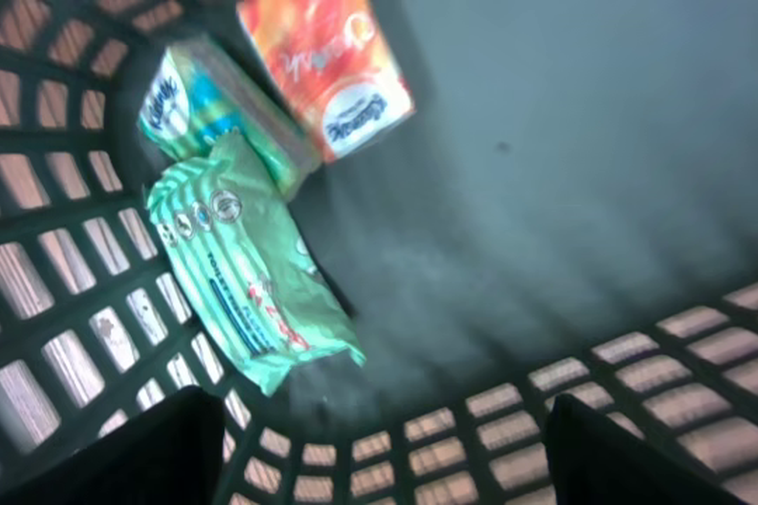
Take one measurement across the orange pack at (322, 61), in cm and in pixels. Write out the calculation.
True size ≈ 5.2 cm
Edges: (276, 87), (380, 29)
Apparent size = sqrt((380 - 276)^2 + (87 - 29)^2) = 119 px
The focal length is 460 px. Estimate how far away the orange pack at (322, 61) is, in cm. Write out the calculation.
Distance = focal length * true size / apparent size = 460 * 5.2 / 119 = 20.1 cm
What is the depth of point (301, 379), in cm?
26.3
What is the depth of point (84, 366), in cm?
16.3
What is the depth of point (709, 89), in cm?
23.0
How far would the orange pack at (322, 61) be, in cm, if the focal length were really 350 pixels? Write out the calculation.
Distance = focal length * true size / apparent size = 350 * 5.2 / 119 = 15.3 cm
